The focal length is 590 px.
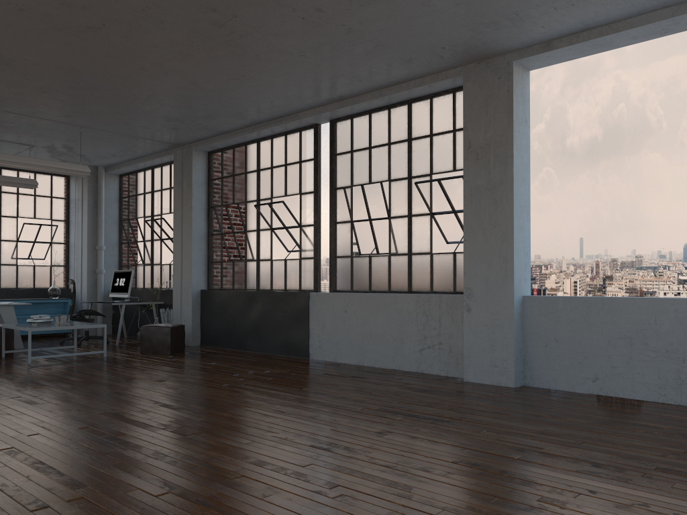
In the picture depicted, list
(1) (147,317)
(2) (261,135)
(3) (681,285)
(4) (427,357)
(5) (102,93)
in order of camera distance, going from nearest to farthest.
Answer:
(4) (427,357)
(5) (102,93)
(2) (261,135)
(1) (147,317)
(3) (681,285)

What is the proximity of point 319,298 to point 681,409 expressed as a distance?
4.37m

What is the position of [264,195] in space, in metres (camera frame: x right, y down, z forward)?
(-1.17, -1.17, 8.82)

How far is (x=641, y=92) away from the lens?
29.0m

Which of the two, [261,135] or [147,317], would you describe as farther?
[147,317]

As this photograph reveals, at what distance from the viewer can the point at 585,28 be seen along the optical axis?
5.25m

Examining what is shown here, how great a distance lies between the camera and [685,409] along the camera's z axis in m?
4.75

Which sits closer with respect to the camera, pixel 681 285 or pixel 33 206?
pixel 33 206

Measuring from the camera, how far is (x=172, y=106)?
757cm

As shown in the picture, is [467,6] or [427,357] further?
[427,357]

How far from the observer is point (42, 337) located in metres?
11.0

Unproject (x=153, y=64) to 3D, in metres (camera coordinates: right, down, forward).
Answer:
(-1.95, -2.16, 6.11)

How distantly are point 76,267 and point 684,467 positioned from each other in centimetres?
1110

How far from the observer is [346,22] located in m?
5.14

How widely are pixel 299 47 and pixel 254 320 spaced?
422 centimetres

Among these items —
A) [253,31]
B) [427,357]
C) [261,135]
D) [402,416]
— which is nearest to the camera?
[402,416]

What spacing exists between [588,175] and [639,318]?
95.8 feet

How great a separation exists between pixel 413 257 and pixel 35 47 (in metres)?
4.44

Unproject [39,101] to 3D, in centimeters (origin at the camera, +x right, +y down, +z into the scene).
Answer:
(-378, -214, 738)

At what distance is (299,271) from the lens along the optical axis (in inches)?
325

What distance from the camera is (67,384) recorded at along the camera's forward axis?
592 centimetres

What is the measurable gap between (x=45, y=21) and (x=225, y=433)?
3872mm

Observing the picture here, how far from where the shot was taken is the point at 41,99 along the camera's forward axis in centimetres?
730
